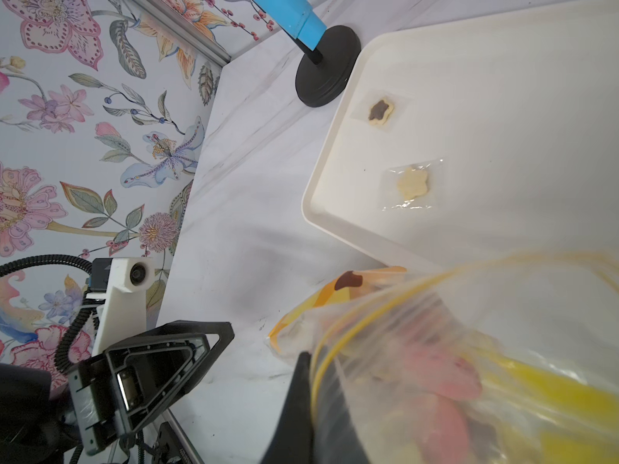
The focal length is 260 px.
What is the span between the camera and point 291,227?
36.8 centimetres

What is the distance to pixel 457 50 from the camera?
0.251 meters

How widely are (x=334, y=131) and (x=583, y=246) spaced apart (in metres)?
0.254

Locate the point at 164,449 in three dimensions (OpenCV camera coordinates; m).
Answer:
(-0.239, 0.333, 0.441)

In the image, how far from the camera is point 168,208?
645 millimetres

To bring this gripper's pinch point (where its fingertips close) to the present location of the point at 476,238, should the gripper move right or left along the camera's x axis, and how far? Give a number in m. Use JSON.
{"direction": "right", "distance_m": 0.135}

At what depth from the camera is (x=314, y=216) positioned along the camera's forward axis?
0.334 metres

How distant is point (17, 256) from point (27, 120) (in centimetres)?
23.0

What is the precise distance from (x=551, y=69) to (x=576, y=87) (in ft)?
0.079

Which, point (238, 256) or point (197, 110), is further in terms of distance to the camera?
point (197, 110)

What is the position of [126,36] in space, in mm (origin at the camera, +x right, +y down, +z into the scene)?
(-388, -387, 539)

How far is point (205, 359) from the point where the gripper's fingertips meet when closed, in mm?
146

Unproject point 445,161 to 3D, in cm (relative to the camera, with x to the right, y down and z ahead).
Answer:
(12.7, -6.1, 23.9)

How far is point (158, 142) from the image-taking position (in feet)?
2.004

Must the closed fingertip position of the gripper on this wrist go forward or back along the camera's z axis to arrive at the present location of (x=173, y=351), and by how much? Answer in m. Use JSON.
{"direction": "forward", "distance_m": 0.116}

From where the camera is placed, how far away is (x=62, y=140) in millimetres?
493

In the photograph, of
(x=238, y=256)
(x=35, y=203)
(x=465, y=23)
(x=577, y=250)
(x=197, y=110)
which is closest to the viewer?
(x=577, y=250)

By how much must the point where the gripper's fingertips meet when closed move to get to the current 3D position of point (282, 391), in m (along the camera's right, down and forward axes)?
(-0.033, 0.133, 0.226)

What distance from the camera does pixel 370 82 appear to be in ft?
1.035

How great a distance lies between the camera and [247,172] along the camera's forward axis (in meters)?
0.475

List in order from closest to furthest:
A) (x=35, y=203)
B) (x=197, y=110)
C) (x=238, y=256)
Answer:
1. (x=238, y=256)
2. (x=35, y=203)
3. (x=197, y=110)

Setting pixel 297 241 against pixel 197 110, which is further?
pixel 197 110

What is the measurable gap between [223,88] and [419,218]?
580 millimetres

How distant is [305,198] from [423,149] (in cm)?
15.0

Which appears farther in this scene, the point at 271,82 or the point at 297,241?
the point at 271,82

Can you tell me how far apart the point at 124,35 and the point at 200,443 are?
0.736m

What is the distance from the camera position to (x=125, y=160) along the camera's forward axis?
22.41 inches
